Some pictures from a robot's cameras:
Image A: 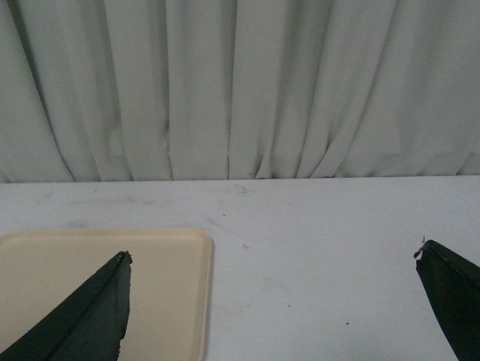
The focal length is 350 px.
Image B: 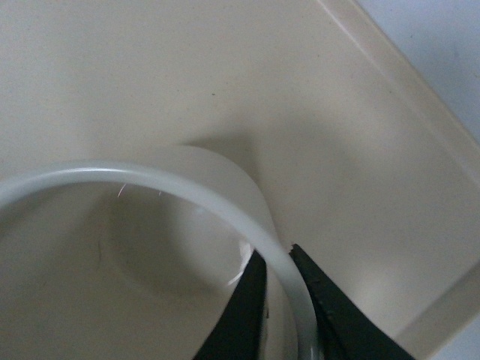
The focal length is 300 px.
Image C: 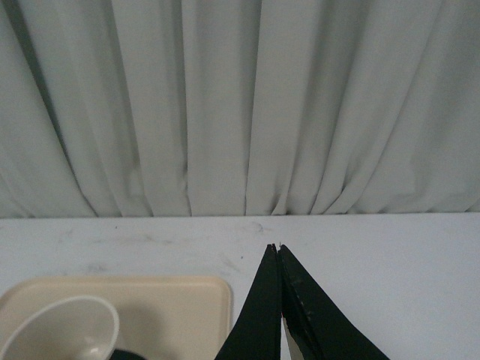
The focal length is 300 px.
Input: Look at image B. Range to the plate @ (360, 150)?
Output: The plate @ (360, 150) is at a depth of 16.3 centimeters.
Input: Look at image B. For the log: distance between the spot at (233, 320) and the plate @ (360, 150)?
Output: The estimated distance from the plate @ (360, 150) to the spot at (233, 320) is 12.7 centimeters.
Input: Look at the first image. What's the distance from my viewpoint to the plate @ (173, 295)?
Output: The plate @ (173, 295) sits 41.2 centimeters from the camera.
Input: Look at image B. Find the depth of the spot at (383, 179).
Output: The estimated depth of the spot at (383, 179) from the camera is 16.4 centimeters.
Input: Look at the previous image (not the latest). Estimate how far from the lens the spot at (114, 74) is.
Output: The camera depth at the spot at (114, 74) is 15.9 centimeters.
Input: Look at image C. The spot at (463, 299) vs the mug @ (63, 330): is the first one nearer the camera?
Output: no
